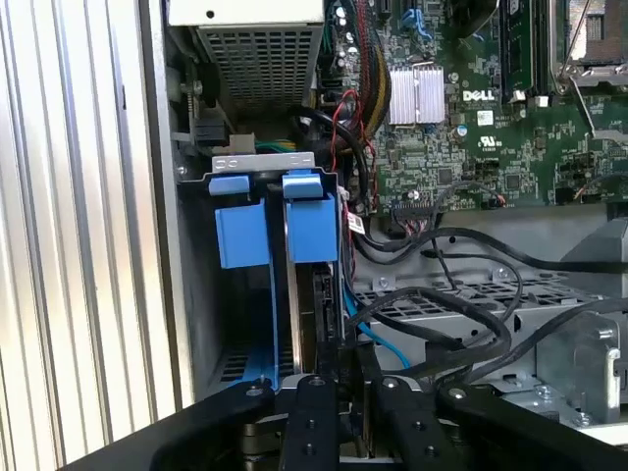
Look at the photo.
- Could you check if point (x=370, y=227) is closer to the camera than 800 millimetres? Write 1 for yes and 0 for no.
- 1
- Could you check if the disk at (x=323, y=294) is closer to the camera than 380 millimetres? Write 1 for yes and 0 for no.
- 1
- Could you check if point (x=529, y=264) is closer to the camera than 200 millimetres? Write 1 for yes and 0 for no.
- 0
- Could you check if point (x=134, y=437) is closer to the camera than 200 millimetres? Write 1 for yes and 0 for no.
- 1
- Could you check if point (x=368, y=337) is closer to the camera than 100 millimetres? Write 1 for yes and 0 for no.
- 0
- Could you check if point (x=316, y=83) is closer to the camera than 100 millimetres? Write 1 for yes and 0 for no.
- 0
